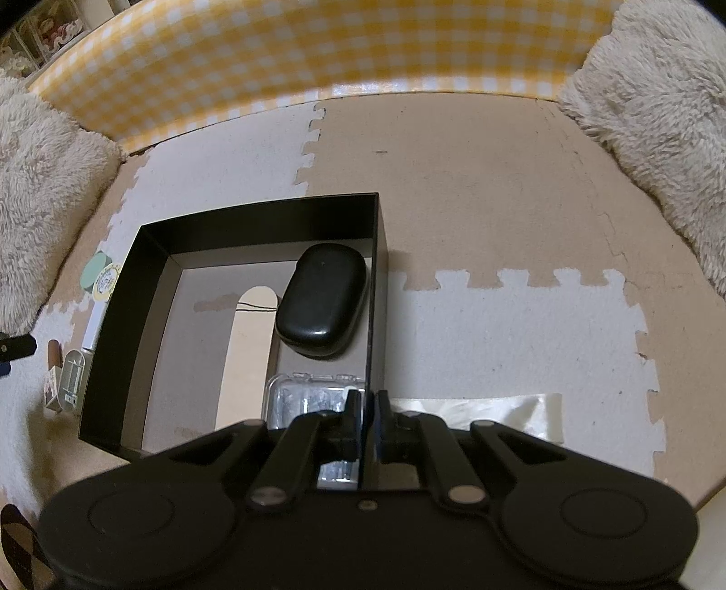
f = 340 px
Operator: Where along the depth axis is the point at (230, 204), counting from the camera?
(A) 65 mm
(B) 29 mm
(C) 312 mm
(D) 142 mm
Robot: C
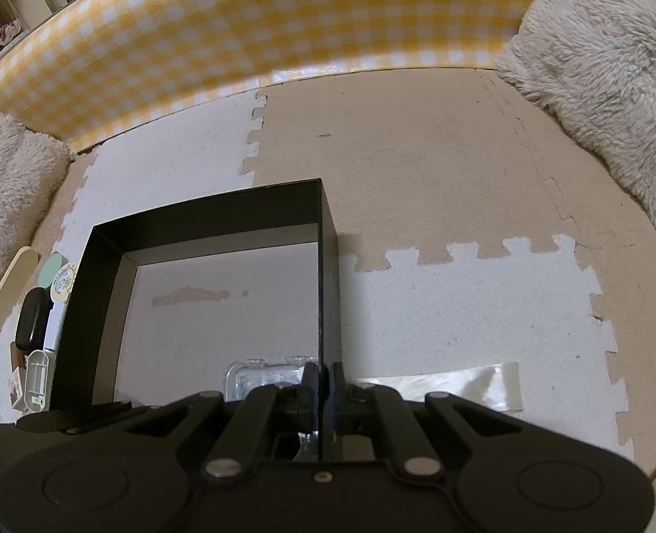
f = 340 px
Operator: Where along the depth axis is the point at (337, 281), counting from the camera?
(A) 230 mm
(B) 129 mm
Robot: A
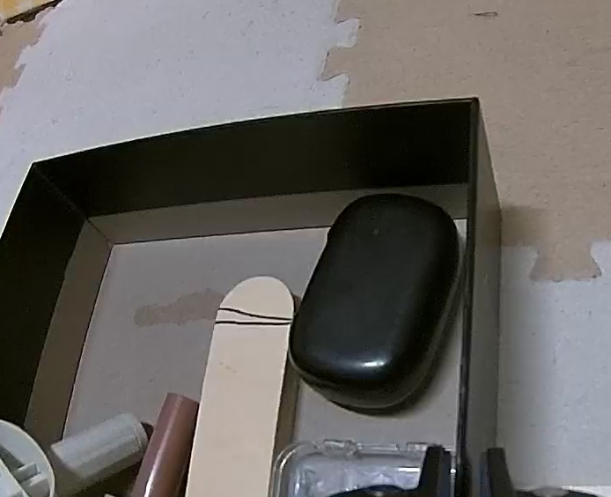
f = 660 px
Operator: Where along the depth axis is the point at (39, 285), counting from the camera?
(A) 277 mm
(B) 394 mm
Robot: A
